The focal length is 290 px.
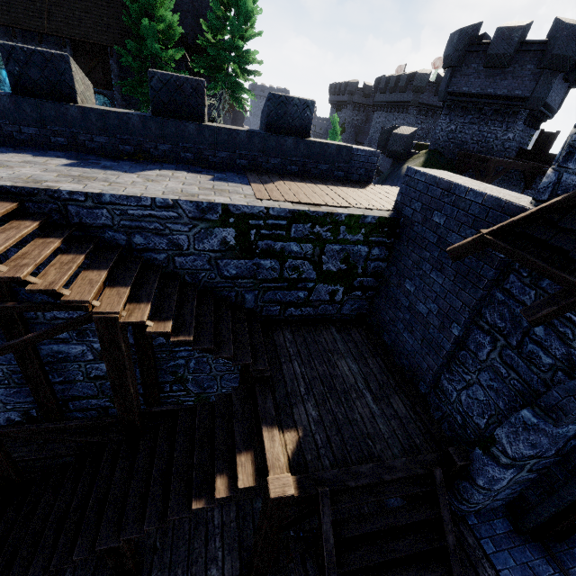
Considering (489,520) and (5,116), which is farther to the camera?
(5,116)

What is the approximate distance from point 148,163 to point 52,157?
1.99 m

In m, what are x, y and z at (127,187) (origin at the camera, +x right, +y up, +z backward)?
(-3.00, 1.87, -5.37)

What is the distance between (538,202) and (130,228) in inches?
255

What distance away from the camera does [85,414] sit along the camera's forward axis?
297 inches

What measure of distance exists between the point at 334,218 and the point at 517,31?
19601mm

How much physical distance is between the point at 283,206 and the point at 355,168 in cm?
449

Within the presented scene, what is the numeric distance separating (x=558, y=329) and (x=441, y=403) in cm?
251

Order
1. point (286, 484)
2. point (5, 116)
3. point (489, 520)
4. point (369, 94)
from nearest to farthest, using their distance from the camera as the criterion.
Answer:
point (286, 484) → point (489, 520) → point (5, 116) → point (369, 94)

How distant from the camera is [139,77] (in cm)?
2020

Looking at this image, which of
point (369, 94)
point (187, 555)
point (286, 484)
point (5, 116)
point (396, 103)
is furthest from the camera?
point (369, 94)

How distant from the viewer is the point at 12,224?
432 centimetres

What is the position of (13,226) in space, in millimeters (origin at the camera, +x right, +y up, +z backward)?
(-4074, 916, -4281)

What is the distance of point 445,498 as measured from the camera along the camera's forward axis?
14.1 ft

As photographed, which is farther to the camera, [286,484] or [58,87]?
[58,87]

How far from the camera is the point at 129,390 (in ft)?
16.3

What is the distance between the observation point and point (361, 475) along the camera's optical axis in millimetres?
4285

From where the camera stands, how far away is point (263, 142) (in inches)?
321

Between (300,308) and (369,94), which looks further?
(369,94)

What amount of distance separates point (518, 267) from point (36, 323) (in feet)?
28.4

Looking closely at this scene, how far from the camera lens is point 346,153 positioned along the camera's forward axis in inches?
346

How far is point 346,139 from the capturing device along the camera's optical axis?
53156 mm

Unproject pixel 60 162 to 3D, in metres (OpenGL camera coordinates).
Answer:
(-4.93, 2.72, -6.25)
